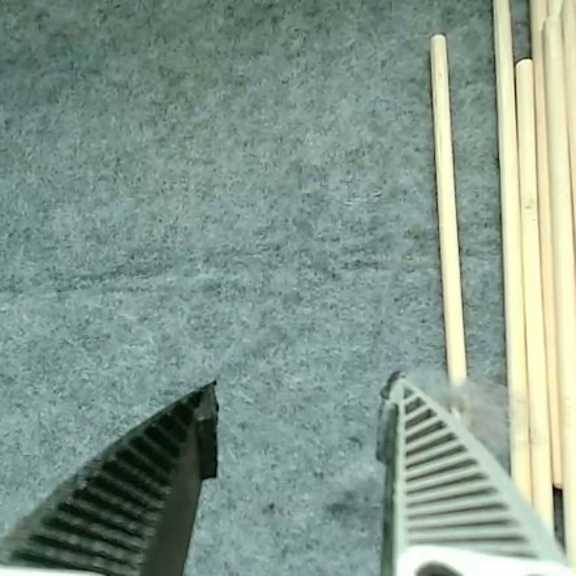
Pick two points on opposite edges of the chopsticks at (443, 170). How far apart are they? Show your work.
Real size ~ 12.3 cm
Edges: (435, 35), (457, 380)
Size in pixels = sqrt((457 - 435)**2 + (380 - 35)**2) = 346 px
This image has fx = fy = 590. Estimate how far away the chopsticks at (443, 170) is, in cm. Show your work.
Distance from the camera = focal length * real size / size in pixels = 590 * 12.3 / 346 = 21.0 cm
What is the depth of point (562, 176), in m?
0.187
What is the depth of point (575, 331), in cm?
17.8
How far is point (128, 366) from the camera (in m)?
0.221
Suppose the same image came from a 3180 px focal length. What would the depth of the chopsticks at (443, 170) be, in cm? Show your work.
Distance from the camera = focal length * real size / size in pixels = 3180 * 12.3 / 346 = 113.0 cm
